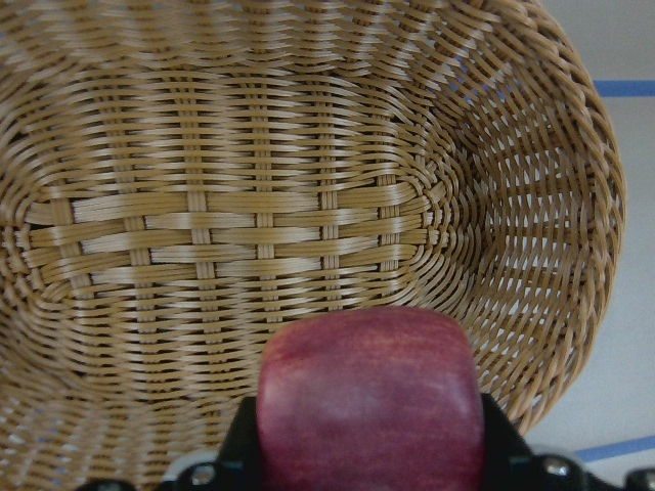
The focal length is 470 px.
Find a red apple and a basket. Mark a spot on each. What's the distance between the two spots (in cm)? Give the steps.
Red apple: pixel (369, 404), depth ~ 11.9 cm
Basket: pixel (226, 171), depth ~ 24.1 cm
Gap across the image ~ 10.0 cm
Depth gap = 24.1 - 11.9 = 12.2 cm
Distance = sqrt(gap across the image**2 + depth gap**2) = sqrt(10.0**2 + 12.2**2) = 15.8 cm
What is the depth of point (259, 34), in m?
0.22
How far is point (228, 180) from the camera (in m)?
0.24
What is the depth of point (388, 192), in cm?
25.9
